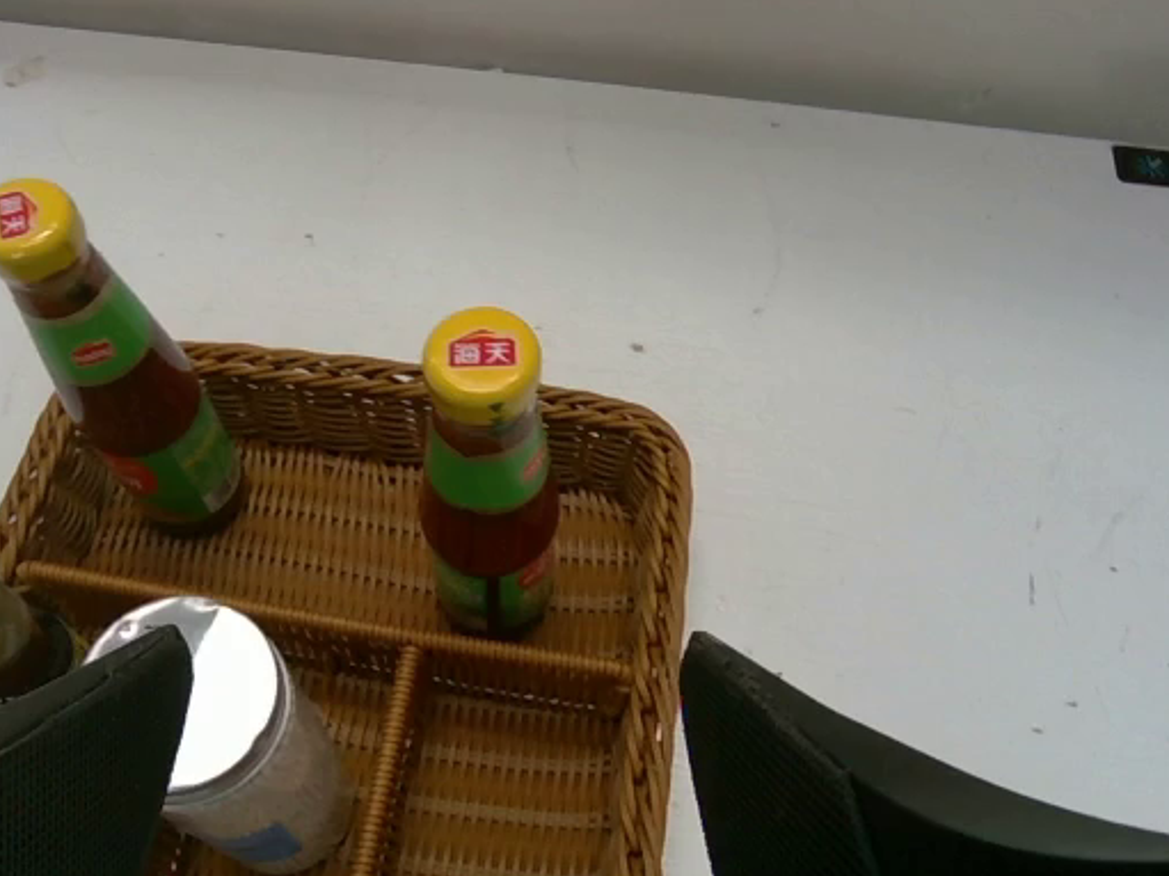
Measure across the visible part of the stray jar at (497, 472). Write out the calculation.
True size ~ 4.0 cm
Edge pixels: (426, 472), (550, 472)
Size in the image = 550 - 426 = 124 px
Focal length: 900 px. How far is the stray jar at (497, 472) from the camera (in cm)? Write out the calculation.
Depth = focal length * true size / size in the image = 900 * 4.0 / 124 = 29.0 cm
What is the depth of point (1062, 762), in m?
0.38
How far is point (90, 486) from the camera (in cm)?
43.1
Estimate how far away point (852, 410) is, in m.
0.47
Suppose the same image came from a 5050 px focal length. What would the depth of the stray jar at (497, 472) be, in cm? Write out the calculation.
Depth = focal length * true size / size in the image = 5050 * 4.0 / 124 = 162.9 cm
